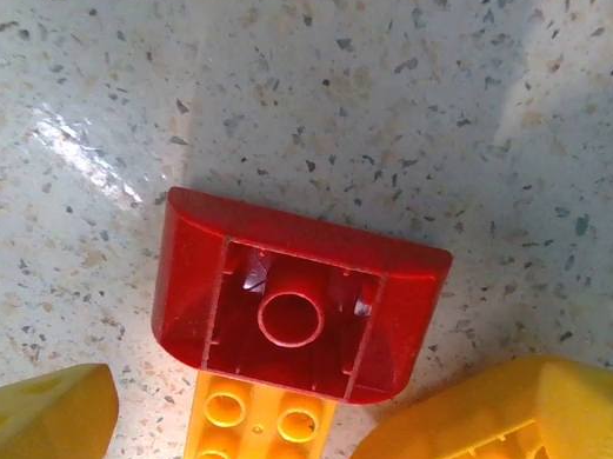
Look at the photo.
Q: Would you say the red lego near (274,298) is less than 1 cm from the gripper's fingertips? Answer yes or no.
A: no
